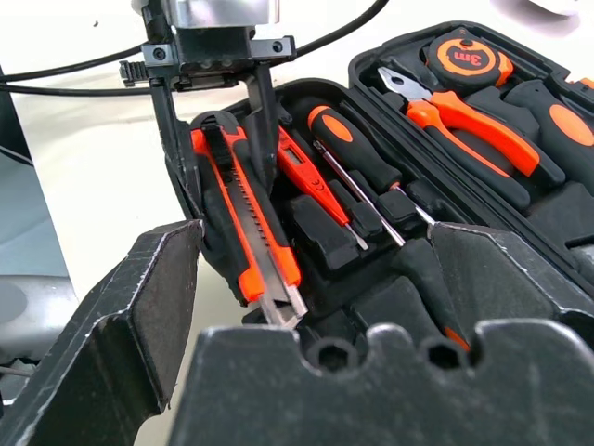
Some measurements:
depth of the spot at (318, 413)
4.2cm

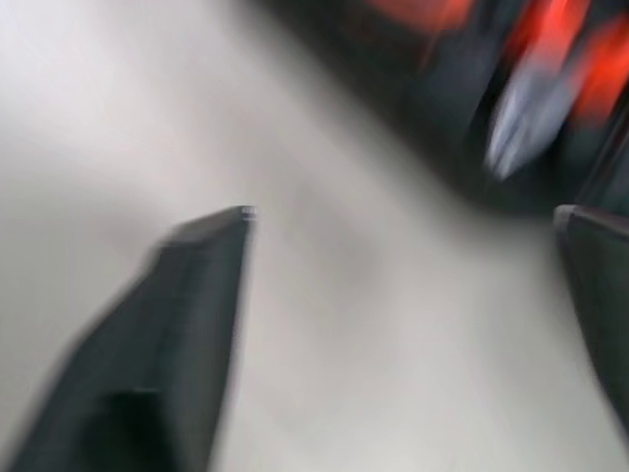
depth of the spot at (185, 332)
6.9cm

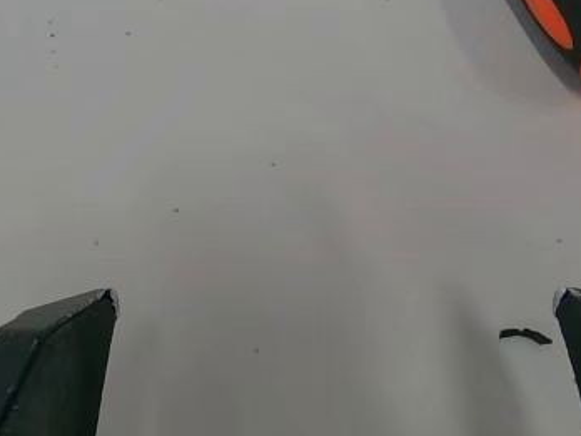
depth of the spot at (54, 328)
7.8cm

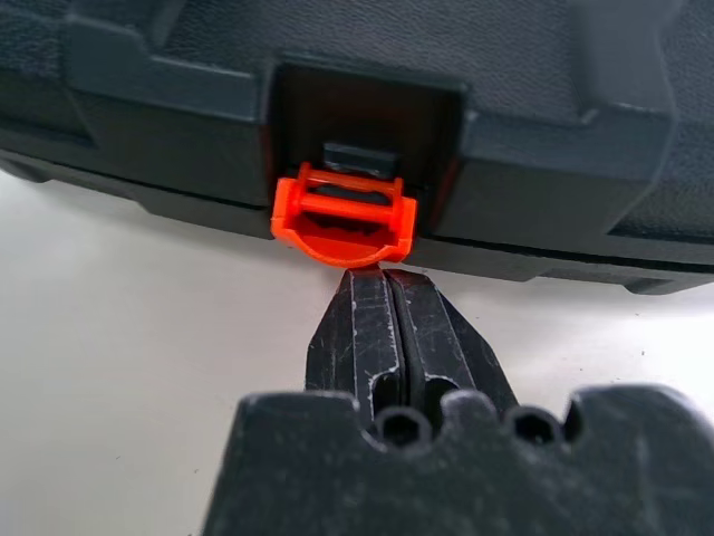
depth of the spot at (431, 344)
6.8cm

